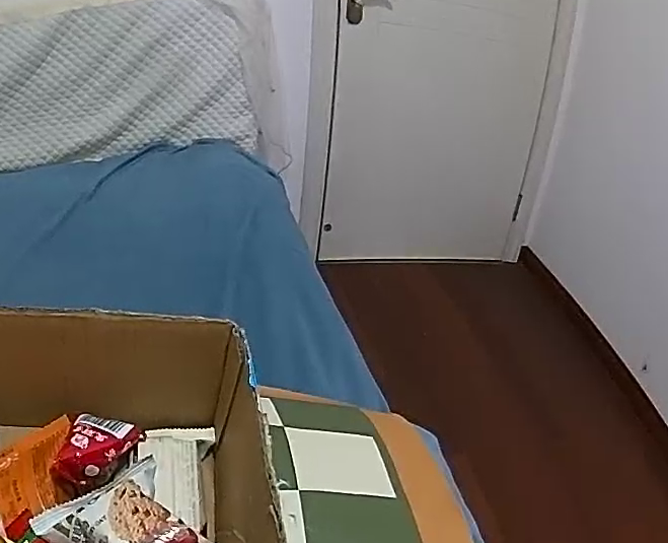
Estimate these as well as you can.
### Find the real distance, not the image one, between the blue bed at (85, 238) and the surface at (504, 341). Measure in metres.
1.37 m.

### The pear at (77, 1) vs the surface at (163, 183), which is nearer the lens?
No pear in view.

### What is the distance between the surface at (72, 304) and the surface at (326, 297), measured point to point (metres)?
0.48 m.

